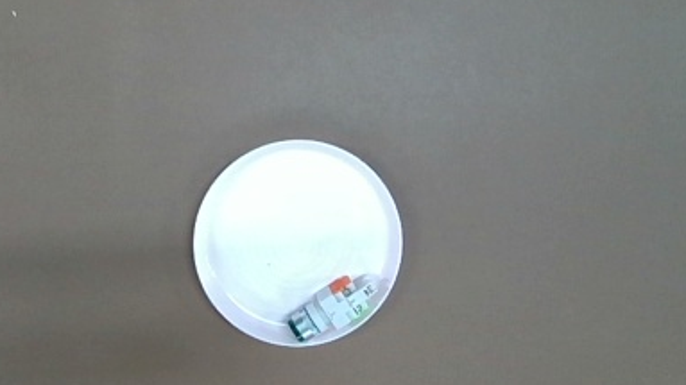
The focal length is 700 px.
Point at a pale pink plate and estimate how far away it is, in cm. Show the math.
Pixel: (283, 208)
Edges: (205, 289), (391, 196)
Span in pixels = sqrt((391 - 205)^2 + (289 - 196)^2) = 208 px
True span: about 18.5 cm
Distance from the camera = focal length * true span / span in pixels = 700 * 18.5 / 208 = 62.3 cm
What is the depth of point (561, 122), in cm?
61.2
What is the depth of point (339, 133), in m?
0.618
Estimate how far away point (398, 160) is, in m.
0.620
